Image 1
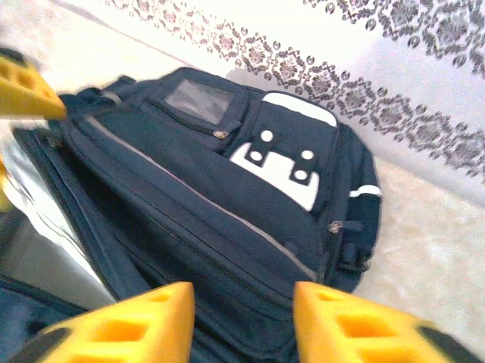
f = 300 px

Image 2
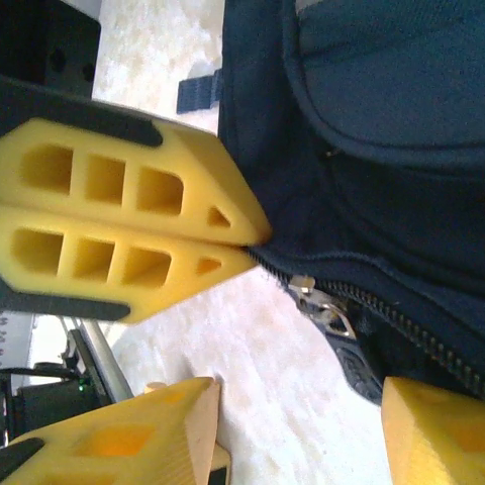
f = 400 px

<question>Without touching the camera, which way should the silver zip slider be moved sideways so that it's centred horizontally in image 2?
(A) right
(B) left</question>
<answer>B</answer>
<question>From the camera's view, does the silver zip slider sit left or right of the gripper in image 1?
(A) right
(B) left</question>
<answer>A</answer>
